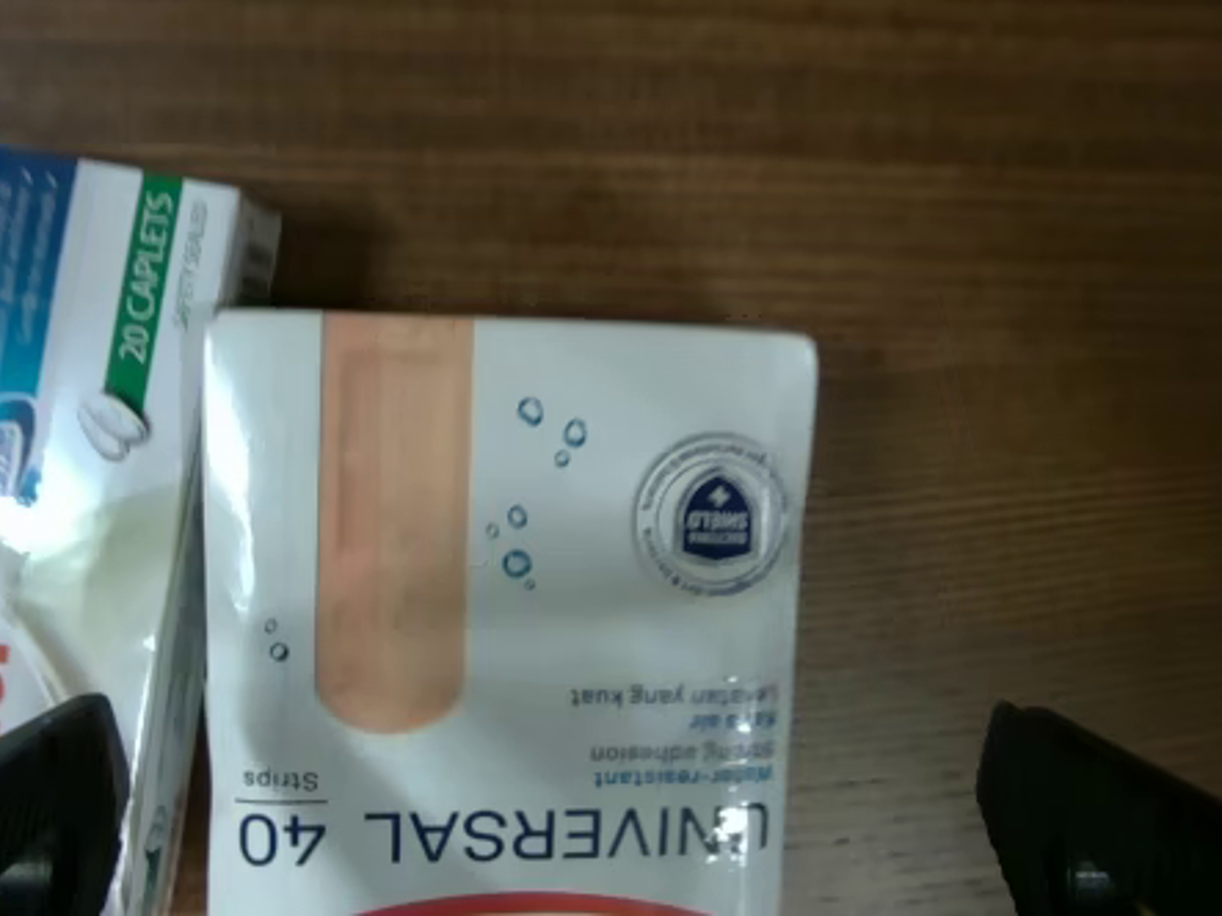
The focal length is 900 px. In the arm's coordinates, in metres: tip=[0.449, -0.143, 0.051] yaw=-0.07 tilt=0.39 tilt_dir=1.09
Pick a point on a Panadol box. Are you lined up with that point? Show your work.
Panadol box: at (37, 269)
Going straight down, the gripper lands at: (546, 668)
Error right in the image ≈ -0.067 m
Error up in the image ≈ 0.052 m
Image right, in the arm's axes = (cos(yaw), sin(yaw)) = (cos(-0.07), sin(-0.07)) = (0.998, -0.070)
Image up, in the arm's axes = (-sin(yaw), cos(yaw)) = (0.070, 0.998)
Move = error right * image right + error up * image up = -0.067 * (0.998, -0.070) + 0.052 * (0.070, 0.998) = (-0.063, 0.057) m
Goal = tip + move = (0.449, -0.143) + (-0.063, 0.057) = (0.386, -0.086) m
Distance to move = sqrt((-0.063)^2 + 0.057^2) = 0.085 m
Lined up (within 0.02 m)? 0.085 >= 0.02, so no
